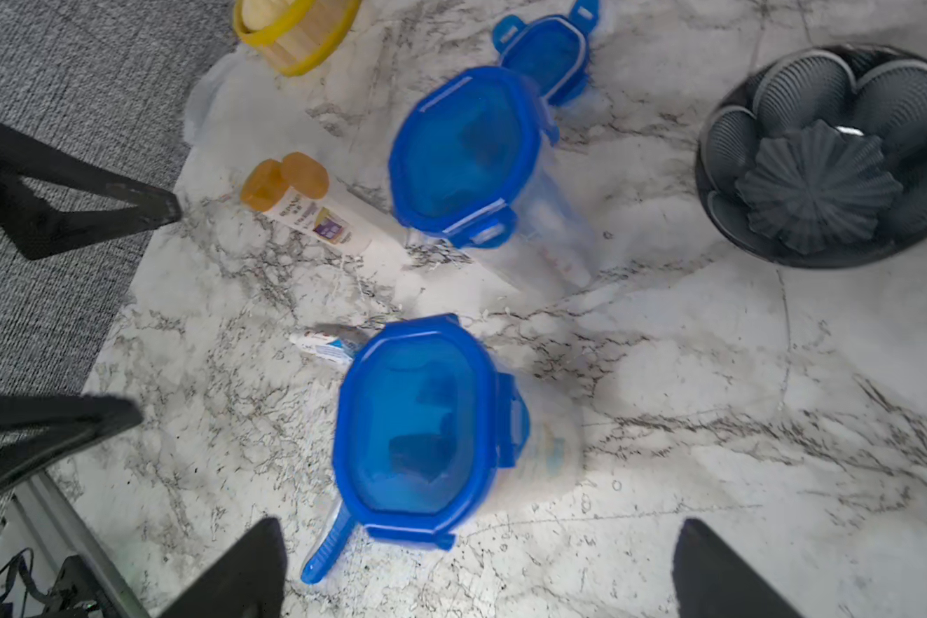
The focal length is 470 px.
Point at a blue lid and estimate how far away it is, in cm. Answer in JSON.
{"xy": [467, 141], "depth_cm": 24.2}
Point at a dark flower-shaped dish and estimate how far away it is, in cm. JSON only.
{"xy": [874, 92], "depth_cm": 24.5}
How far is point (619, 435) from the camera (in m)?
0.295
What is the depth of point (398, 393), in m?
0.205
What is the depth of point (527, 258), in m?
0.276
